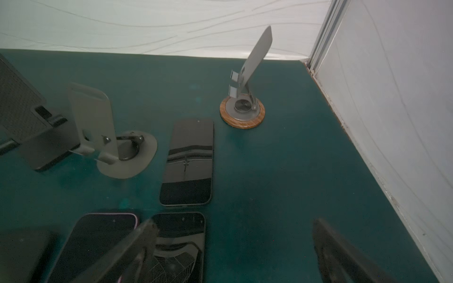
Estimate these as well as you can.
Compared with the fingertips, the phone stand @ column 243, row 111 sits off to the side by 2.4 cm right.
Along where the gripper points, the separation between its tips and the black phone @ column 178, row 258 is 4.1 cm.
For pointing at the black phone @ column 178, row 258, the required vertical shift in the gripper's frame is down.
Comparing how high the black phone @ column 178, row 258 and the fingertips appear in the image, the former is lower.
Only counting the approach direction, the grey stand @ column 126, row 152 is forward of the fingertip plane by 15.2 cm.
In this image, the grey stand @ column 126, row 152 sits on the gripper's left.
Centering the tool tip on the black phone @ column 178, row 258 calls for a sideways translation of 6.0 cm left.
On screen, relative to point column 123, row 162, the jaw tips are lower.
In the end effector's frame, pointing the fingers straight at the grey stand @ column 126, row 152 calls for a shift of 16.4 cm left and 4.5 cm down.
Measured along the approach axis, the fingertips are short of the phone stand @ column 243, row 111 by 24.1 cm.
